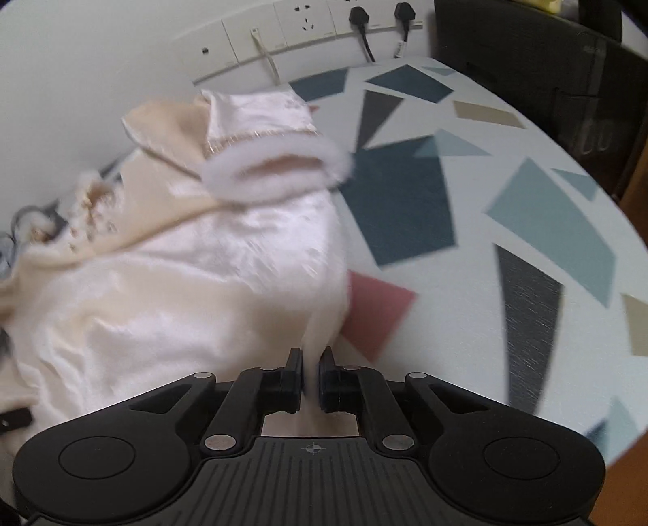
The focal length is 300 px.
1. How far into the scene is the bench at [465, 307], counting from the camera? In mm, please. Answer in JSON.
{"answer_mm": 172}
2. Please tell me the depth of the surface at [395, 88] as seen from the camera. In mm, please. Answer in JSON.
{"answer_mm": 342}
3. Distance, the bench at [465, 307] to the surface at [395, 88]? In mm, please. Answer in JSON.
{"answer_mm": 330}
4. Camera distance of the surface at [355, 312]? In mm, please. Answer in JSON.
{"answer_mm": 189}
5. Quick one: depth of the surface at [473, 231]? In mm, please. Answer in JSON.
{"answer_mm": 199}
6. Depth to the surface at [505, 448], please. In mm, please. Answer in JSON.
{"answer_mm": 48}
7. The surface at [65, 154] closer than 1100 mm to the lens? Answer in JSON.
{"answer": true}
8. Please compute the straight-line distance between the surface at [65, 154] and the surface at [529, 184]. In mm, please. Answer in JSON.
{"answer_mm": 759}
